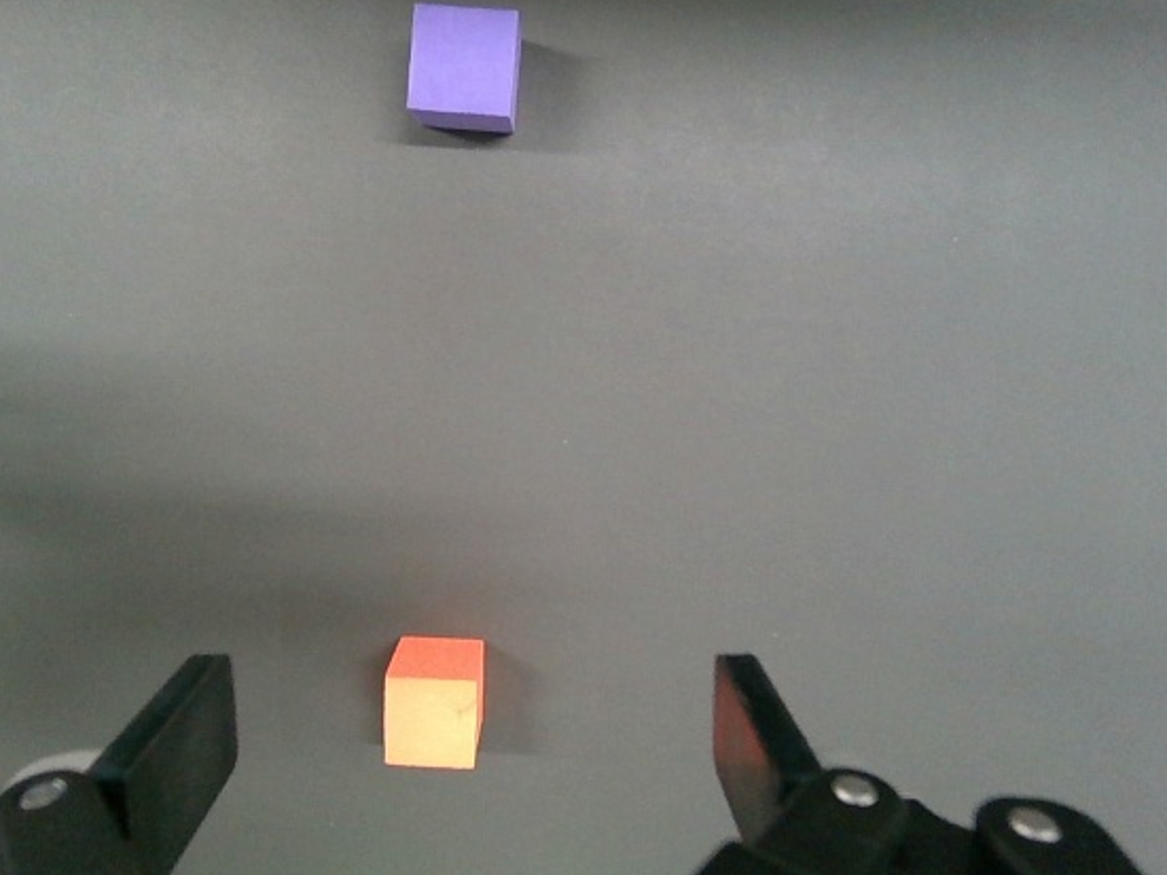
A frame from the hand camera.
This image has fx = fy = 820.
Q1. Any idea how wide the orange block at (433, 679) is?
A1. 0.063 meters

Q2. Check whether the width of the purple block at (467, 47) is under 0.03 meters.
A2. No

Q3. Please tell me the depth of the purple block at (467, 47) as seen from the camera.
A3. 0.479 meters

